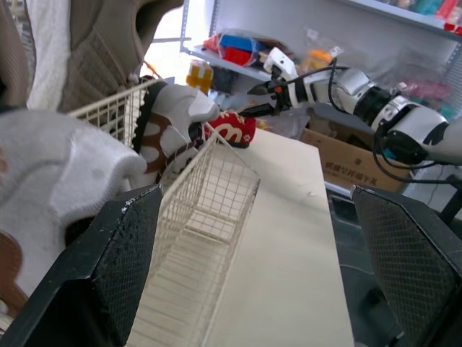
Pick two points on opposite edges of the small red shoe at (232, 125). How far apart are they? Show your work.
Physical span ≈ 6.5 cm
Endpoints: (227, 142), (237, 113)
Span in pixels = sqrt((237 - 227)^2 + (142 - 113)^2) = 31 px
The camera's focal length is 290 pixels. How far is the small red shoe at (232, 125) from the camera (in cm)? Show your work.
Depth = focal length * physical span / span in pixels = 290 * 6.5 / 31 = 60.8 cm
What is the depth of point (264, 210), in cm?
46.9
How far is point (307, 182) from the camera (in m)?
0.590
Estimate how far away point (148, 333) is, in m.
0.261
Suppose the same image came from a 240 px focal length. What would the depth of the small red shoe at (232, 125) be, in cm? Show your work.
Depth = focal length * physical span / span in pixels = 240 * 6.5 / 31 = 50.3 cm
